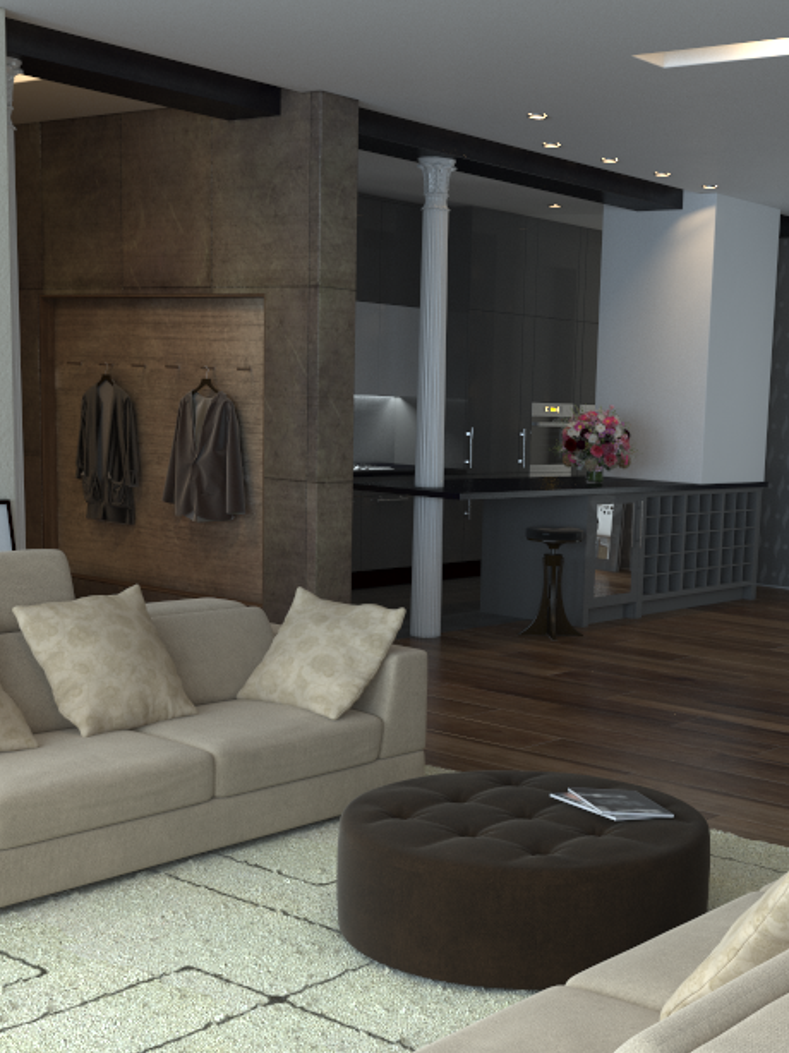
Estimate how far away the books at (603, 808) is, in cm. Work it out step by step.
Edge pixels: (554, 800), (661, 807)
True span ≈ 30.9 cm
Span in pixels = sqrt((661 - 554)^2 + (807 - 800)^2) = 107 px
Focal length ≈ 1520 px
Distance from the camera = focal length * true span / span in pixels = 1520 * 30.9 / 107 = 439.0 cm
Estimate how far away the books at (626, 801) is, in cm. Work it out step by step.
Edge pixels: (566, 794), (673, 816)
True span ≈ 31.7 cm
Span in pixels = sqrt((673 - 566)^2 + (816 - 794)^2) = 109 px
Distance from the camera = focal length * true span / span in pixels = 1520 * 31.7 / 109 = 442.1 cm
